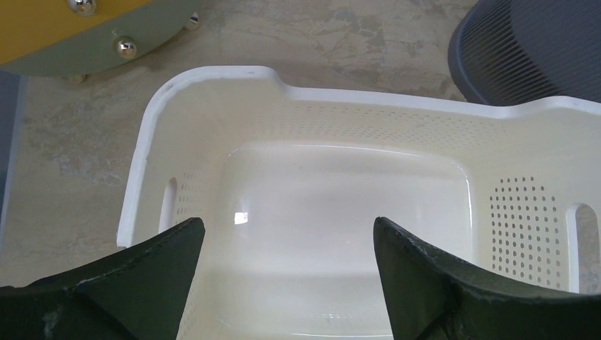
The distance from the camera to the point at <439, 78> minus the distance to the point at <132, 302> comes out to 339 mm.
The depth of the point at <454, 44> is 419 mm.
The camera is separated from the point at <517, 287> by 67 mm.
Comparing the point at <330, 15> and the point at <492, 44>, the smaller distance from the camera belongs to the point at <492, 44>.
The distance from the camera to the point at <254, 313> is 372 mm.
The Euclidean distance from the point at <254, 313> to the point at <454, 44> measures 444 mm.
distance from the point at <517, 287> to the point at <330, 15> is roughly 425 mm
